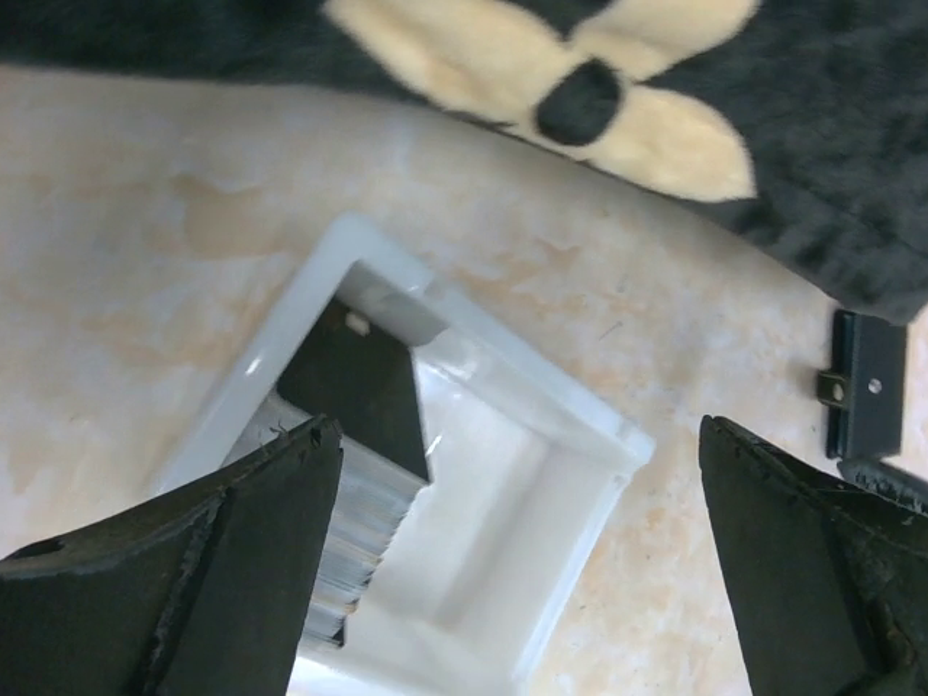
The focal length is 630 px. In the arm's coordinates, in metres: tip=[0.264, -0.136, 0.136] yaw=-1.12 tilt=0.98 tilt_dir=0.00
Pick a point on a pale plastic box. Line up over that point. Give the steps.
Pale plastic box: pixel (538, 456)
Spot straight below the gripper: (400, 400)
Offset right in the image ≈ 0.094 m
Offset up in the image ≈ -0.038 m
Image right, in the arm's axes = (cos(yaw), sin(yaw)) = (cos(-1.12), sin(-1.12)) = (0.436, -0.900)
Image up, in the arm's axes = (-sin(yaw), cos(yaw)) = (0.900, 0.436)
Move = offset right · image right + offset up · image up = 0.094 · (0.436, -0.900) + (-0.038) · (0.900, 0.436) = (0.007, -0.101) m
Target = tip + move = (0.264, -0.136) + (0.007, -0.101) = (0.271, -0.237) m
Distance to move = √(0.007² + (-0.101)²) = 0.101 m
Lined up already (within 0.02 m)? 0.101 ≥ 0.02, so no
